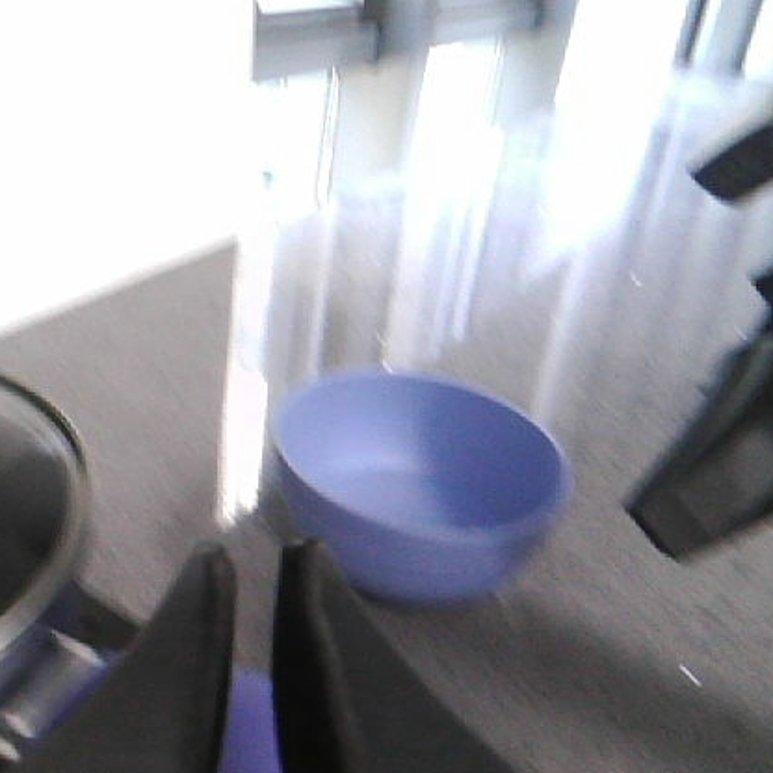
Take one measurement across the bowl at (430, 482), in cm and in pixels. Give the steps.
Physical size ≈ 14.3 cm
Edge pixels: (279, 485), (571, 485)
Apparent size = 571 - 279 = 292 px
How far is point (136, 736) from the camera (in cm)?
7.2
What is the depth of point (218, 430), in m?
0.578
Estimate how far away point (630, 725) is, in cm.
40.4
